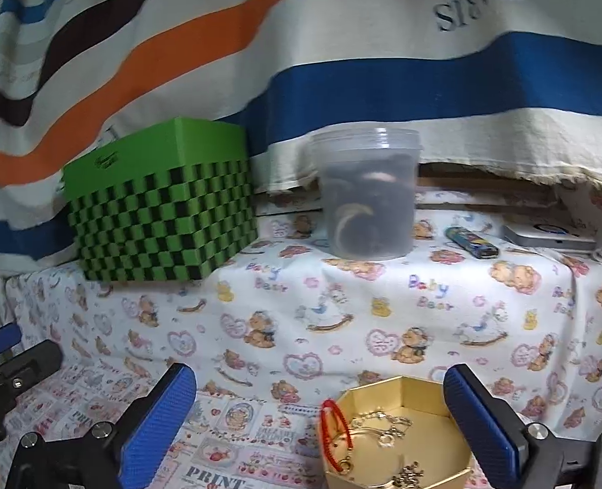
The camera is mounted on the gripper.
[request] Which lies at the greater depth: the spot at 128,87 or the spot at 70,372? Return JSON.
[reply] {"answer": "spot at 70,372"}
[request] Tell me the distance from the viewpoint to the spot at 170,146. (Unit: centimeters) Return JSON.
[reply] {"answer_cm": 20.9}
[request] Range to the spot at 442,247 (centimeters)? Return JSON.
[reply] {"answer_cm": 25.0}
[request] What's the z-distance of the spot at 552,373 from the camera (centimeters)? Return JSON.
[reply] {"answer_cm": 19.3}
